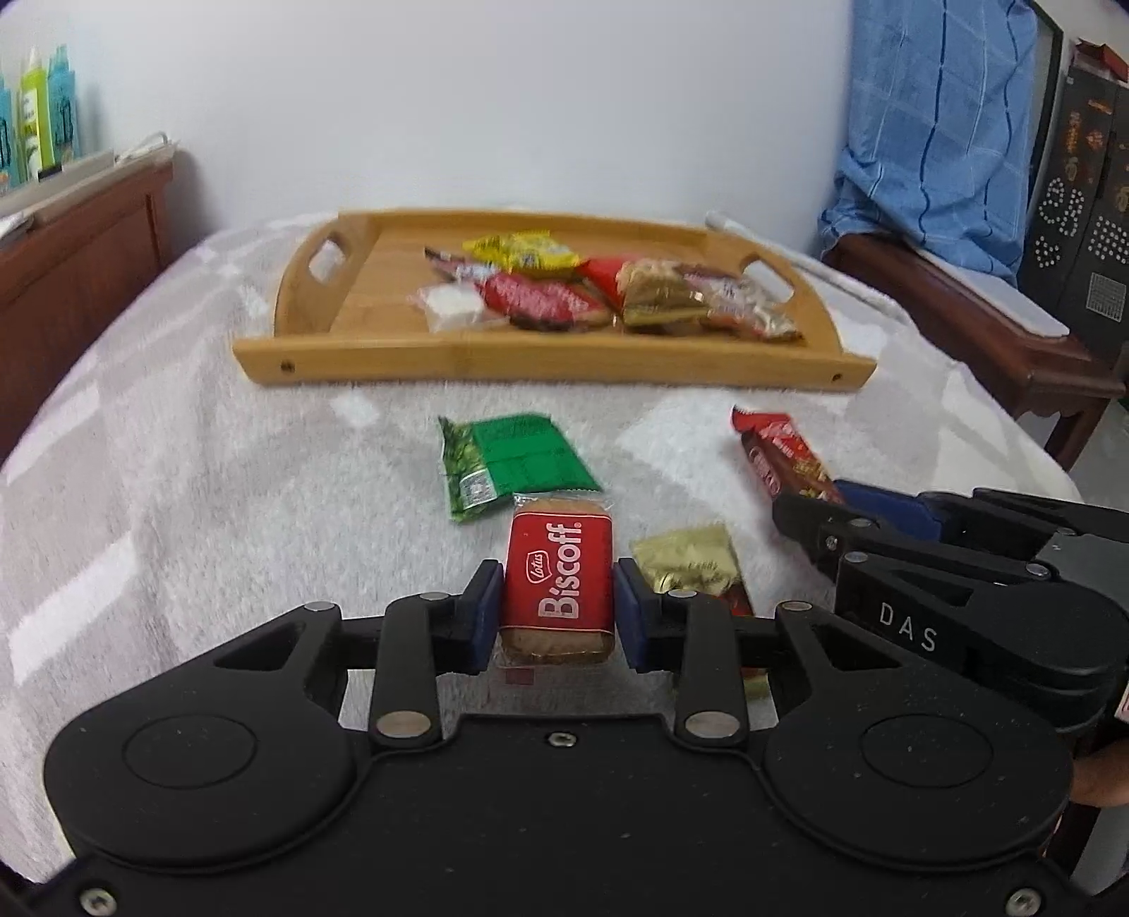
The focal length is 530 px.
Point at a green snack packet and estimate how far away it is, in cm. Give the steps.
Position in the image: (495, 460)
Edge pixels: (444, 470), (573, 450)
Size in the image = √((573 − 444)² + (470 − 450)²) = 131 px
Physical size ≈ 5.4 cm
Depth = focal length × physical size ÷ size in the image = 530 × 5.4 ÷ 131 = 21.8 cm
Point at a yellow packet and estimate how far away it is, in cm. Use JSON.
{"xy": [519, 252], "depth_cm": 34.7}
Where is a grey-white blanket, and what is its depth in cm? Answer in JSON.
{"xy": [178, 501], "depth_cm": 19.3}
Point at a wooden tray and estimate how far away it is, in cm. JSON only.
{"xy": [358, 342], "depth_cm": 24.4}
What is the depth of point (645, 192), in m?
0.68
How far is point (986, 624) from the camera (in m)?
0.08
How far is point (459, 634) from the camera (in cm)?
10.0
